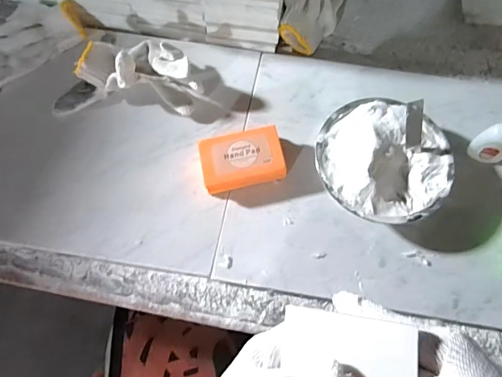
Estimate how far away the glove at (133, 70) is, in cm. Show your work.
Edges: (53, 107), (224, 108)
Physical span ≈ 21.7 cm
Apparent span = √((224 − 53)² + (108 − 107)²) = 171 px
Focal length ≈ 390 px
Distance = focal length × physical span / apparent span = 390 × 21.7 / 171 = 49.5 cm
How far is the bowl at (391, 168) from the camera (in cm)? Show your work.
Edges: (314, 161), (454, 161)
Physical span ≈ 16.1 cm
Apparent span = 454 − 314 = 140 px
Distance = focal length × physical span / apparent span = 390 × 16.1 / 140 = 44.9 cm
